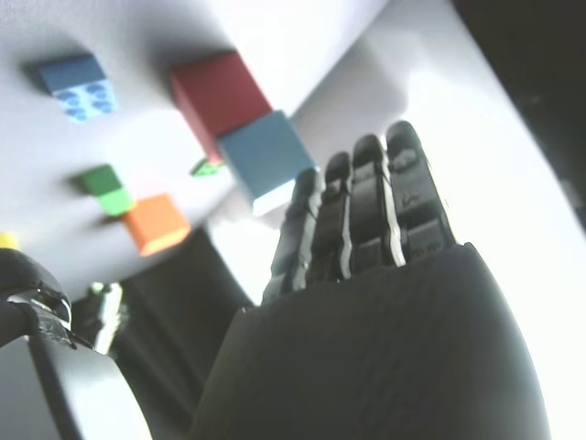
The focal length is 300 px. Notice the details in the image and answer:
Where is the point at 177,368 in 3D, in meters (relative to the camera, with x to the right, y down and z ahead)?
(-0.432, 0.428, 0.955)

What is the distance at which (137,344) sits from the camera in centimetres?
96.0

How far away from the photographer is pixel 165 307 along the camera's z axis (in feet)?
3.25

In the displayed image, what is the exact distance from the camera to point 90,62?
0.599 feet

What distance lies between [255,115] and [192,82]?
5.4cm

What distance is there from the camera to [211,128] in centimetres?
22.9

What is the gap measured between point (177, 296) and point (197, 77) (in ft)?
2.97

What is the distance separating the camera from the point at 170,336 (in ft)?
3.20

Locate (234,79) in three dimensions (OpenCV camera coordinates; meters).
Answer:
(-0.063, -0.123, 0.240)

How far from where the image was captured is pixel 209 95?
9.20 inches

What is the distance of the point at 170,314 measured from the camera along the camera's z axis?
988 mm

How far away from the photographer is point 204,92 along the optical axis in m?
0.23

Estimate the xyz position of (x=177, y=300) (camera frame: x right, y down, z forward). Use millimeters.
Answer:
(-450, 218, 997)

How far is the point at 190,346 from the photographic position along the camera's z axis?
969 millimetres
